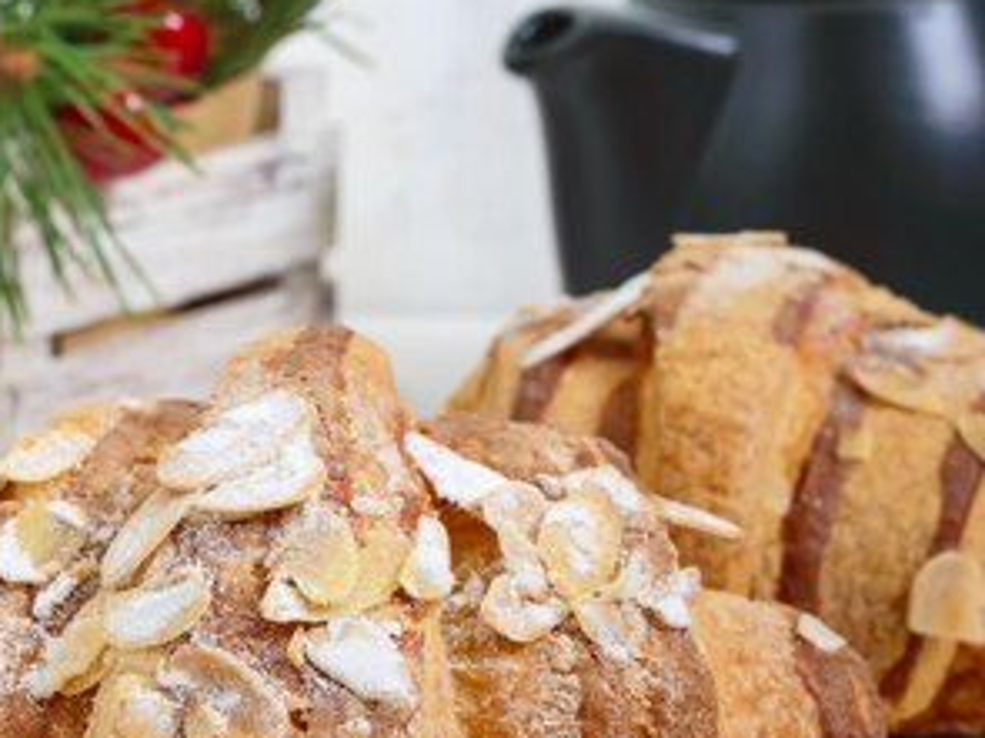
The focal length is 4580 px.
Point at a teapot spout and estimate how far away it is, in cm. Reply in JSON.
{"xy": [619, 128], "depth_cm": 87.0}
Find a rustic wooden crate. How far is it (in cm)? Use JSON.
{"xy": [75, 338], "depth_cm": 90.8}
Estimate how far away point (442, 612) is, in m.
0.632
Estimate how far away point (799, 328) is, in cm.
72.5
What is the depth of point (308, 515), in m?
0.625
